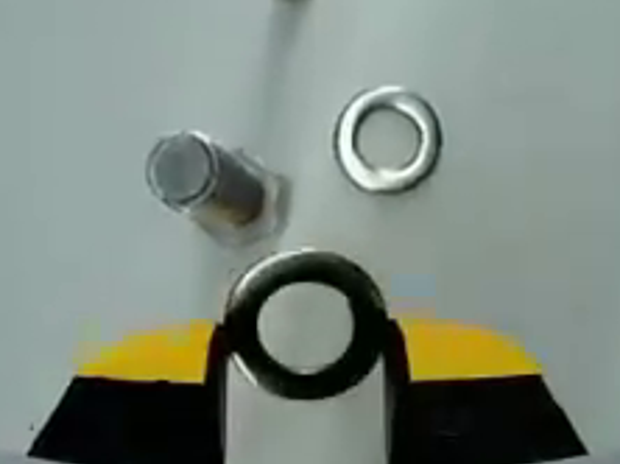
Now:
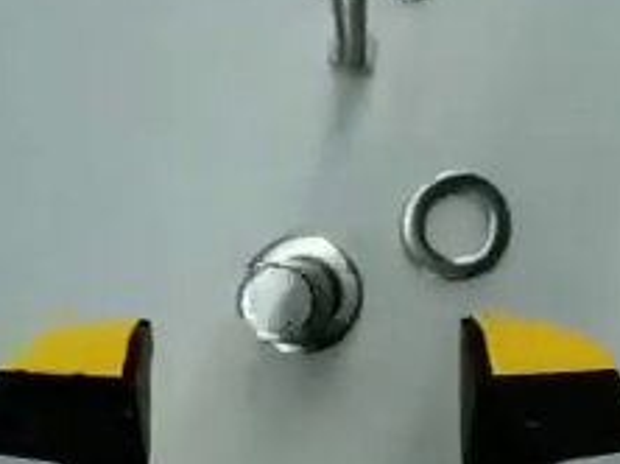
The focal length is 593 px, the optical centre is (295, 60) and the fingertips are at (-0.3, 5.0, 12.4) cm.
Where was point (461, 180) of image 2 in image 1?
[394, 97]
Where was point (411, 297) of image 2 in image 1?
[342, 208]
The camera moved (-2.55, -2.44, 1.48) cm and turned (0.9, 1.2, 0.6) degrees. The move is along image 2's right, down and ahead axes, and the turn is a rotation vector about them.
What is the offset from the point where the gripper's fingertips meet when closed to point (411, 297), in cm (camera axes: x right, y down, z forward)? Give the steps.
In image 1: (342, 208)
Lens distortion: too large to triangulate
Estimated depth ~ 18.1 cm
Right of the camera ~ 3.8 cm
Down from the camera ~ 7.8 cm
Offset = (right, down, depth) - fingertips = (3.8, 7.8, 18.1) - (-0.3, 5.0, 12.4) = (4.1, 2.8, 5.7) cm
Would closing now pinch that exact spot? no
